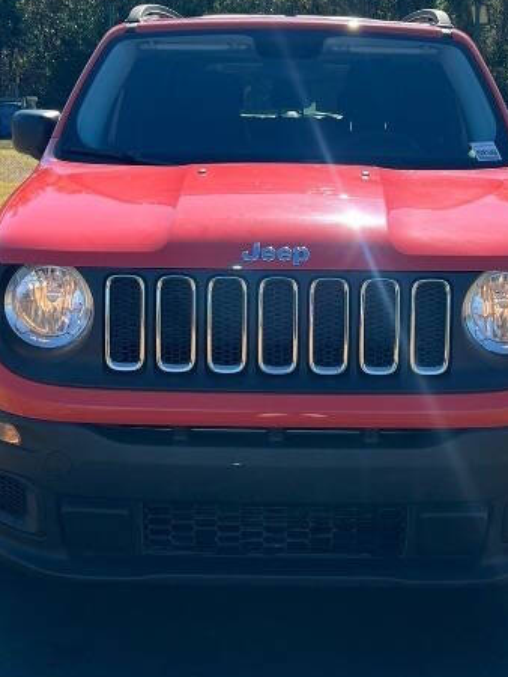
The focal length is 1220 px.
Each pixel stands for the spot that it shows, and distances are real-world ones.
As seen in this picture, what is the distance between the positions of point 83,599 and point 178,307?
1.23 meters

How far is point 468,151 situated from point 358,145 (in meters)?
0.40

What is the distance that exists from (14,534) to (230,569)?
1.99 ft

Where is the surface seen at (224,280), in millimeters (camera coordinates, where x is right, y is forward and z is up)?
(-77, 3214, 154)

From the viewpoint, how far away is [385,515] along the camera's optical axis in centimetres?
322

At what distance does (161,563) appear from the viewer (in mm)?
3285

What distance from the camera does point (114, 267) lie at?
324cm

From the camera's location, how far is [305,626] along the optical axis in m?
3.83

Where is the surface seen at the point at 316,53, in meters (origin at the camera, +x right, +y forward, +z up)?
(0.25, 4.88, 1.16)

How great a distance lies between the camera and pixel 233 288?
3.21 meters

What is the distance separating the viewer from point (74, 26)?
4230cm

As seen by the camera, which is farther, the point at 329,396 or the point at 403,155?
the point at 403,155

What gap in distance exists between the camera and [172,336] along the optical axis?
3248 millimetres

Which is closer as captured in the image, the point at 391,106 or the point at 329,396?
the point at 329,396

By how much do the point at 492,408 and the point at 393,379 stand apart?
0.88ft

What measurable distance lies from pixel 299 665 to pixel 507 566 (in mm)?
705

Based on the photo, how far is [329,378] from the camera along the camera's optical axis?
3.20 metres

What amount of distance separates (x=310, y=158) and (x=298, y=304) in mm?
1246

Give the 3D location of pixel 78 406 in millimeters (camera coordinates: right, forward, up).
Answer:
(-452, 3197, -174)

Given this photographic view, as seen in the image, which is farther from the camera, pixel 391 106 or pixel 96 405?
pixel 391 106

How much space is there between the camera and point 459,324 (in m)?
3.24
